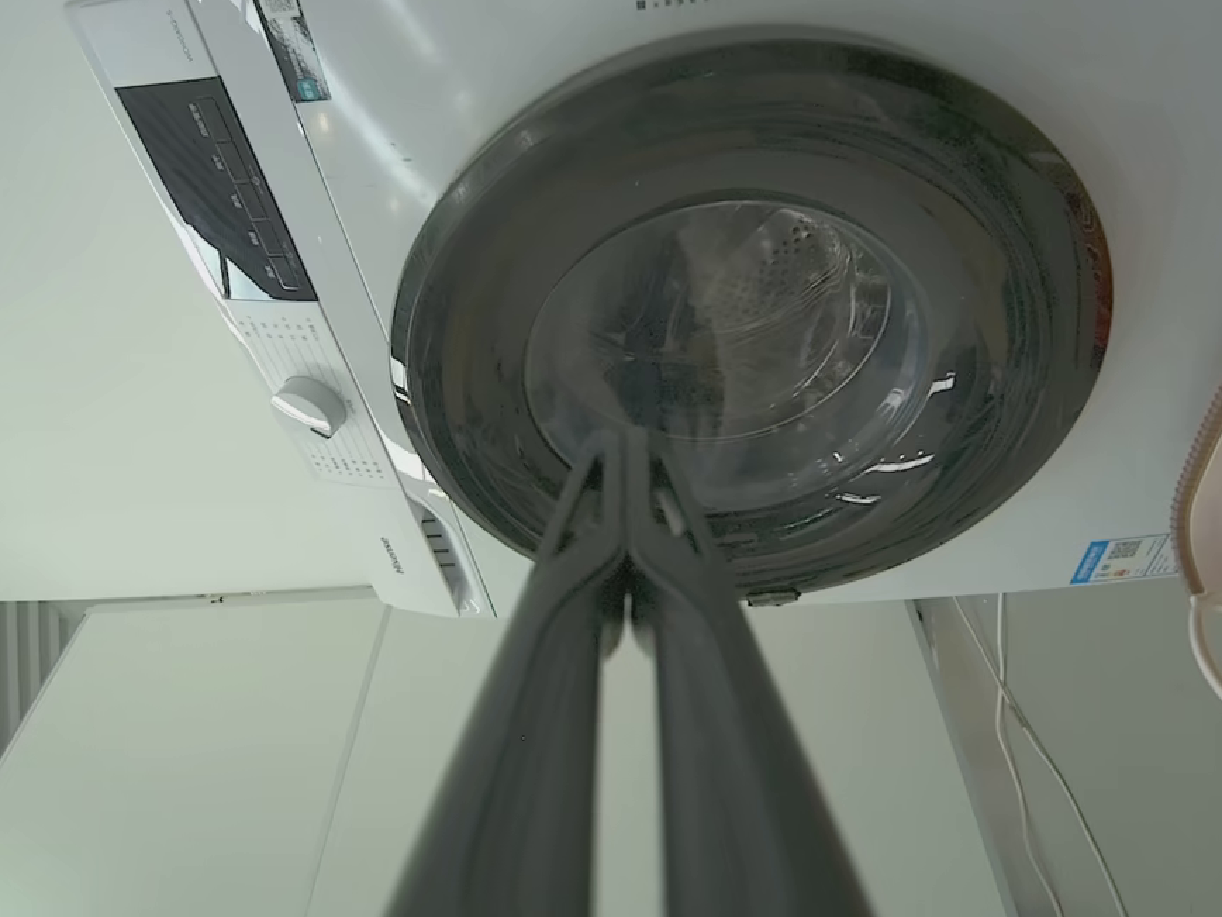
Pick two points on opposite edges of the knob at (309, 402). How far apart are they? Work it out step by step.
True span ~ 5.4 cm
Edges: (282, 386), (344, 423)
Span in the image = sqrt((344 - 282)**2 + (423 - 386)**2) = 72 px
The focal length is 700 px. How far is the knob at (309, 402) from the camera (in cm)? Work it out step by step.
Depth = focal length * true span / span in the image = 700 * 5.4 / 72 = 52.5 cm
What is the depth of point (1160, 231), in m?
0.442
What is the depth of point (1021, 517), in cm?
62.0
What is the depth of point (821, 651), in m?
1.415
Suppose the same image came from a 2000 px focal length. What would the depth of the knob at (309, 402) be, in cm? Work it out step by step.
Depth = focal length * true span / span in the image = 2000 * 5.4 / 72 = 150.0 cm
